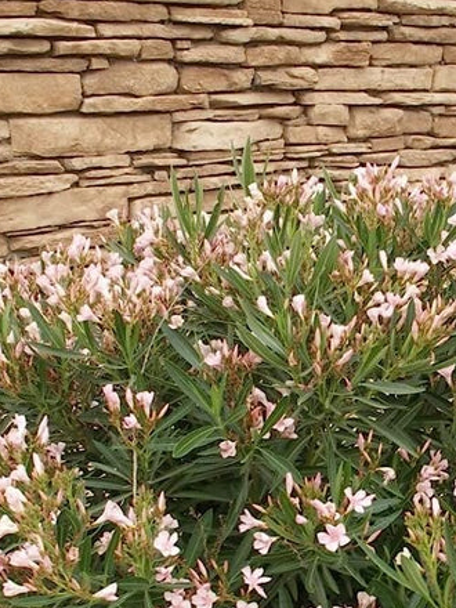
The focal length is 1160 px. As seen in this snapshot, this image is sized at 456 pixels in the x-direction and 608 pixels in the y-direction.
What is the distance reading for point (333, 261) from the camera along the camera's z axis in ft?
6.54

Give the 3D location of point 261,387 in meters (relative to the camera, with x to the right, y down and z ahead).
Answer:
(0.06, 0.14, 1.95)

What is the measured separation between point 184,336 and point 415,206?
0.60 metres

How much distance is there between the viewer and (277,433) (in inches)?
71.8

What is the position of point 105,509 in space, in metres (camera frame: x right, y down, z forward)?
(-0.18, 0.30, 1.68)

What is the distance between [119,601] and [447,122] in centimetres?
438

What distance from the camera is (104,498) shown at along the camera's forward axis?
6.44 ft

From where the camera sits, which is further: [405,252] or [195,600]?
[405,252]

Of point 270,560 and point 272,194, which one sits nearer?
point 270,560

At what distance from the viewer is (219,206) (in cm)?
226

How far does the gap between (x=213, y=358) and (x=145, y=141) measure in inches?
108

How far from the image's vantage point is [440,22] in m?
5.50

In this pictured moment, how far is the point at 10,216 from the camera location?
417 cm

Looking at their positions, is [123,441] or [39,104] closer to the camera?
[123,441]

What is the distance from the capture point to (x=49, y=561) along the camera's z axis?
161 centimetres

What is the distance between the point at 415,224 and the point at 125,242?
605 millimetres

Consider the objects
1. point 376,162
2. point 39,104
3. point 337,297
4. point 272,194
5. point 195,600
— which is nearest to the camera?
point 195,600

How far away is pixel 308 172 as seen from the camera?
16.8ft

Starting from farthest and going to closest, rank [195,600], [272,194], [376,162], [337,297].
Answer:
1. [376,162]
2. [272,194]
3. [337,297]
4. [195,600]

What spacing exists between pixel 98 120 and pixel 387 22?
159 cm

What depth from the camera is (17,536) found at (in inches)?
71.9

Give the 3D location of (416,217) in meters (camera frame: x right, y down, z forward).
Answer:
(0.37, -0.17, 2.28)

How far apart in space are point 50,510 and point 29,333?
52cm
